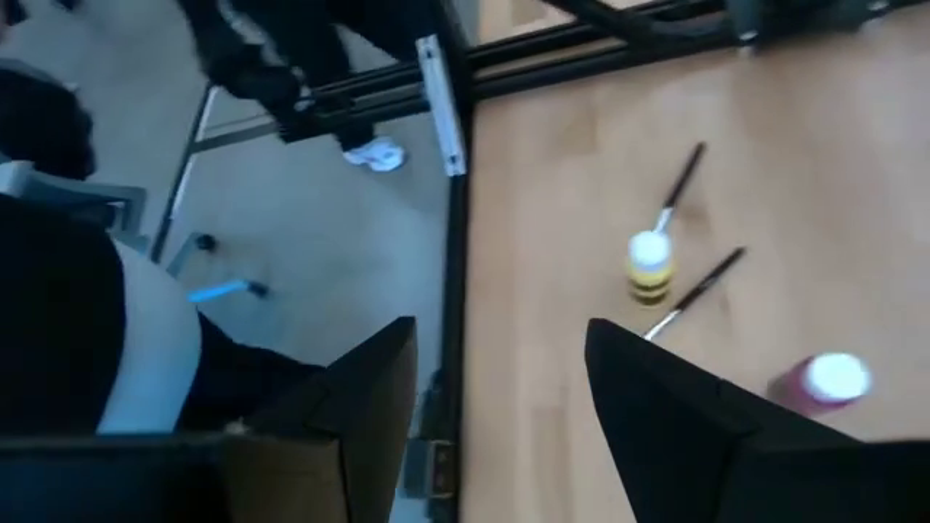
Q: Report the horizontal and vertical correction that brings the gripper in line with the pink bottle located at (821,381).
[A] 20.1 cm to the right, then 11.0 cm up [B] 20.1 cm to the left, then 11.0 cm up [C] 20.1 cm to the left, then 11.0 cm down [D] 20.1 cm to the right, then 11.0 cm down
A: [D]
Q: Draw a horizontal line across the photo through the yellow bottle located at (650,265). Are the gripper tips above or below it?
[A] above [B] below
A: [B]
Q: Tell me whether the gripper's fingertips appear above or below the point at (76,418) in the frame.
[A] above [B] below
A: [A]
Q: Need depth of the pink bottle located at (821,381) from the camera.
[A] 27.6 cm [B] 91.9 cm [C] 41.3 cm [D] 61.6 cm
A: [A]
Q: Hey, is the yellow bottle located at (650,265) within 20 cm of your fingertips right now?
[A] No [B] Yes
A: [A]
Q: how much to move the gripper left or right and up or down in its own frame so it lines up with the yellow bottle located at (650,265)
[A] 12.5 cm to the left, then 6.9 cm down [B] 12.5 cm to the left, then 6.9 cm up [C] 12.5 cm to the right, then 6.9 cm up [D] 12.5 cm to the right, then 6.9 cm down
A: [D]
